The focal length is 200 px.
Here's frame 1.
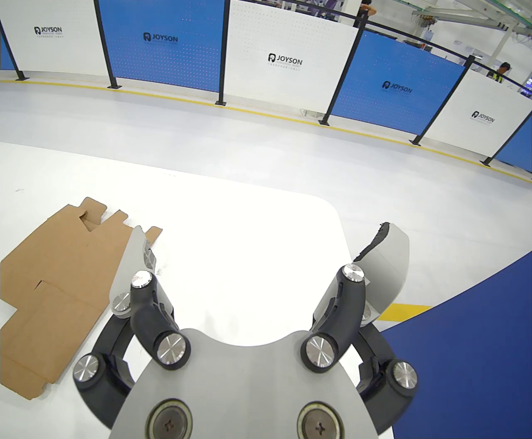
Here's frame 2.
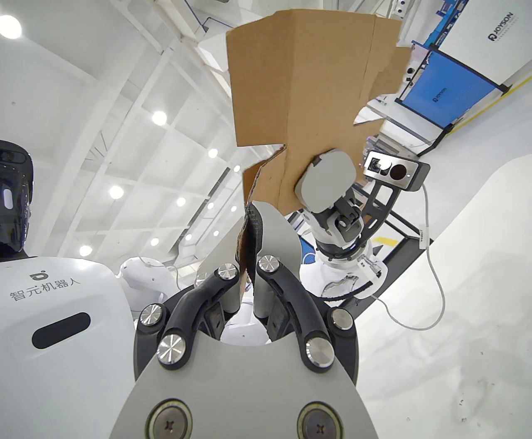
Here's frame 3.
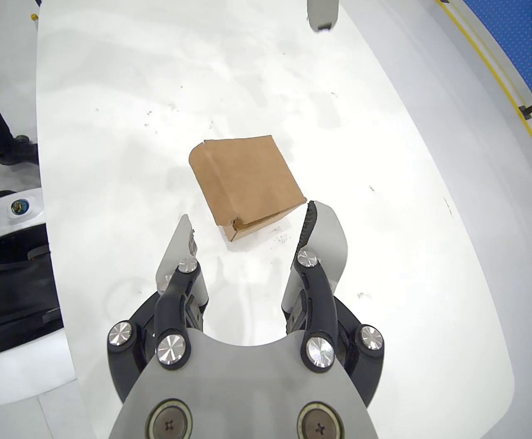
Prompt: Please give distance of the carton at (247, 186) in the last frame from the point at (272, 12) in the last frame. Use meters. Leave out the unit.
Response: 0.42

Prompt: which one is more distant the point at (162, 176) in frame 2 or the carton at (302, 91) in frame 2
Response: point at (162, 176) in frame 2

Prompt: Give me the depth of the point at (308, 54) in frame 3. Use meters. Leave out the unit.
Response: 0.35

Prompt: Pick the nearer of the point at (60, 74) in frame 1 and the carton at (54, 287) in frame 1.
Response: carton at (54, 287) in frame 1

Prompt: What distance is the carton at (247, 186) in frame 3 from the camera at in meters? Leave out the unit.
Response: 0.18

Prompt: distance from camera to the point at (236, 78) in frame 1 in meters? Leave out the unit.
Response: 2.50

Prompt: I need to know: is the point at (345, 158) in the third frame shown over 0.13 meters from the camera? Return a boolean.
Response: true

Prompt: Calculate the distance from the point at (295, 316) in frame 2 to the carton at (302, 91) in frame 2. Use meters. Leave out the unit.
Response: 0.15

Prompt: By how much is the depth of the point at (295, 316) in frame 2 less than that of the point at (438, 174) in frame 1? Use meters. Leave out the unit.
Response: 2.24

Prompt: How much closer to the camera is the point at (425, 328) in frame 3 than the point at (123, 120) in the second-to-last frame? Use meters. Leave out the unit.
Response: 2.49

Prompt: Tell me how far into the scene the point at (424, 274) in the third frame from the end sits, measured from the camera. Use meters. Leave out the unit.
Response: 1.27

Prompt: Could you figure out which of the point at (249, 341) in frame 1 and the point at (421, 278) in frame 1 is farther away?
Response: point at (421, 278) in frame 1

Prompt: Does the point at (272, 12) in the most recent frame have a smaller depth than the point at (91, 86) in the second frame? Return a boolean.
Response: true

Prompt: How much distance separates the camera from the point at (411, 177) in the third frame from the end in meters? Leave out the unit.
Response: 2.15

